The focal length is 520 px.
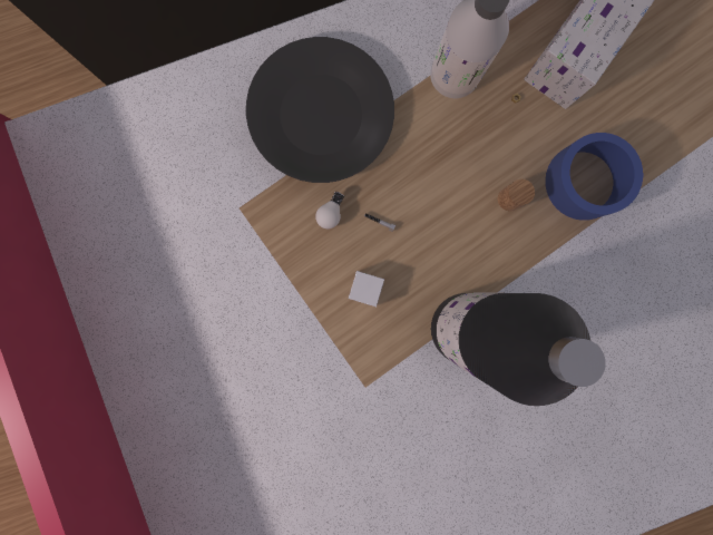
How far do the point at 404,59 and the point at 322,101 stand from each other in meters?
0.118

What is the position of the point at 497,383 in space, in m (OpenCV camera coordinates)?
(0.108, 0.090, 0.397)

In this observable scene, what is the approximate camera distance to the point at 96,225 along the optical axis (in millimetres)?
633

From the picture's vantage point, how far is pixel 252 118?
0.623 meters

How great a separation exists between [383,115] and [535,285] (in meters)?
0.281

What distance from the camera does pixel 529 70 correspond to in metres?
0.654

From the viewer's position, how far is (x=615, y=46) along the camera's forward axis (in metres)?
0.576

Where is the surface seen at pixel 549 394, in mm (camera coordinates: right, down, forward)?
(140, 92, 375)

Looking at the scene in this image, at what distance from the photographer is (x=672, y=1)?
66.3cm

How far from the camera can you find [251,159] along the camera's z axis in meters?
0.641

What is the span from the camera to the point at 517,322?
381mm

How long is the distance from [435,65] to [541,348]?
39.9 centimetres

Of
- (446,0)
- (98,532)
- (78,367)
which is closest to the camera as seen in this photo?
(98,532)

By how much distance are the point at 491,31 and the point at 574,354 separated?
0.342 meters

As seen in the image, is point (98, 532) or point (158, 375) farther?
point (158, 375)

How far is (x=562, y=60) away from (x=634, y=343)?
35.1 cm

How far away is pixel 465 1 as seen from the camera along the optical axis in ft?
1.718

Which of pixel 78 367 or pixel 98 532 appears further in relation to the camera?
pixel 78 367

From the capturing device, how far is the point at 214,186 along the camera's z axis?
2.094 feet

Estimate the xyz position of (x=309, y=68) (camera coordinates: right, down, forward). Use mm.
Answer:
(-59, -246, 640)

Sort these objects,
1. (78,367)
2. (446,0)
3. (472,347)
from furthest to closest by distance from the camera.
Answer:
(446,0) > (78,367) > (472,347)

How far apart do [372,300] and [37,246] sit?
1.305ft
